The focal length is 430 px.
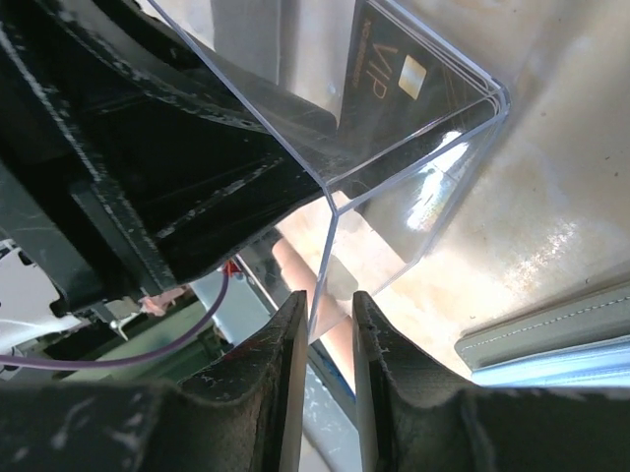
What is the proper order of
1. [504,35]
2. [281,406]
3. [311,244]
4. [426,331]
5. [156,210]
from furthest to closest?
[311,244]
[426,331]
[156,210]
[504,35]
[281,406]

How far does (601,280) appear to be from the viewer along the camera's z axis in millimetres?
113

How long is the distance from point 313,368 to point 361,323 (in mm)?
311

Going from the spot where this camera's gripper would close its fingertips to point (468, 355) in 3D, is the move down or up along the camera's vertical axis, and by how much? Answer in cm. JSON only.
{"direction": "down", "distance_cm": 3.1}

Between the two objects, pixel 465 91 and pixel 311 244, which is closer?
pixel 465 91

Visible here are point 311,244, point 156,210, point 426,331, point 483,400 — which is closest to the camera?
point 483,400

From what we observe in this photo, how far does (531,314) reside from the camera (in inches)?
5.55

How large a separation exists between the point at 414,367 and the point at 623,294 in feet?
0.221

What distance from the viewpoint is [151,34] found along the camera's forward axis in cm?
13.2

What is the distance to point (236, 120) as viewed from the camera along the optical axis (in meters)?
0.120

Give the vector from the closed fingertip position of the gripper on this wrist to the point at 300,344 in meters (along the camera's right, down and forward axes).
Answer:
(-0.010, 0.007, -0.038)

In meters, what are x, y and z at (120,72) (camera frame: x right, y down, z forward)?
(-0.043, -0.036, 0.097)

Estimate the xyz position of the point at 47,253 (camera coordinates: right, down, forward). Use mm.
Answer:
(-68, 4, 112)

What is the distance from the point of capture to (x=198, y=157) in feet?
0.420

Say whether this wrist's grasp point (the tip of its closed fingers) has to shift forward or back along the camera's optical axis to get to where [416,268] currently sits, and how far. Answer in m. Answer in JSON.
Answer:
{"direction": "forward", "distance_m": 0.039}

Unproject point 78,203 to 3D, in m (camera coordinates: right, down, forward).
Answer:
(-0.059, -0.008, 0.109)

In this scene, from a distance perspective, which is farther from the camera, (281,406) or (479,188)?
(479,188)

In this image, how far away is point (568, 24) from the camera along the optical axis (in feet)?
0.294

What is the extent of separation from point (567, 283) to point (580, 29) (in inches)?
2.82

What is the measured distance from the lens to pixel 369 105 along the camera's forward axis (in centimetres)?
15.4

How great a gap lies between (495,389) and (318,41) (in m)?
0.162

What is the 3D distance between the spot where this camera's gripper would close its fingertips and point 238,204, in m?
0.045

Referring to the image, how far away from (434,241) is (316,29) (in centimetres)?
9.4

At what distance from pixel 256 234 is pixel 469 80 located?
3.33 inches

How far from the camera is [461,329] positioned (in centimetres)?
18.3

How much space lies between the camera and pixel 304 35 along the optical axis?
0.173m

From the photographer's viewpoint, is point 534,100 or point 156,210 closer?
point 534,100
